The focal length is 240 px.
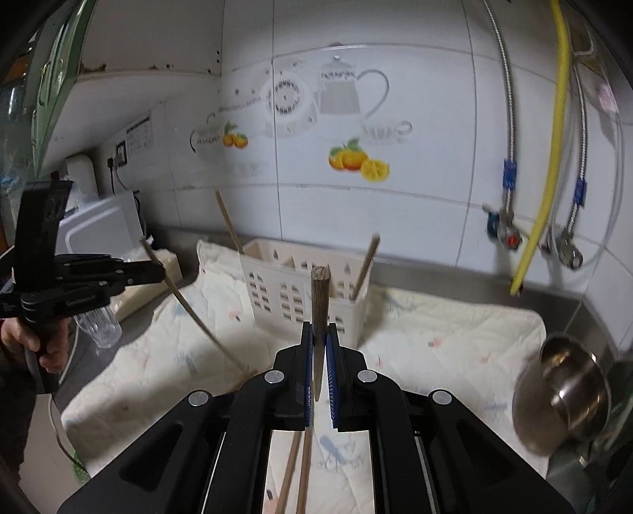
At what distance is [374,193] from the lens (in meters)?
0.37

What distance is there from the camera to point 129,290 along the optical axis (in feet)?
1.45

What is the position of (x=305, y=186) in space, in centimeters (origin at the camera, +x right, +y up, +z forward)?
(-1.9, 14.3, 40.8)

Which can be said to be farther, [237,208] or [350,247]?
[237,208]

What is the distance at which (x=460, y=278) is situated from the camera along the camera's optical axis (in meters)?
0.35

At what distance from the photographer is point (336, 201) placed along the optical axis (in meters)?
0.40

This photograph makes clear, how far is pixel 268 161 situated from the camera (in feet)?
1.34

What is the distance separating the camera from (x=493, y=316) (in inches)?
13.13

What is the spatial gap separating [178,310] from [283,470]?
1.213ft

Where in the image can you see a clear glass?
[99, 326]

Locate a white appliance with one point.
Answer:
[103, 225]

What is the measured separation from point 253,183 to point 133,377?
0.42m

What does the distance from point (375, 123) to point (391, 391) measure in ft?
1.19

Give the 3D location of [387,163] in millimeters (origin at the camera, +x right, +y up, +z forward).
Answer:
(109, 161, 336)

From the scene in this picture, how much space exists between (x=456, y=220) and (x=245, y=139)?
0.40 meters

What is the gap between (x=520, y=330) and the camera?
0.31 meters

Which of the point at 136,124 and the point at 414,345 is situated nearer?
the point at 414,345

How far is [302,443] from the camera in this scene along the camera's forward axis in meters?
0.23

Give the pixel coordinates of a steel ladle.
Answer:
[566,395]

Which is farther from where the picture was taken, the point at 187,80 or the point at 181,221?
the point at 181,221
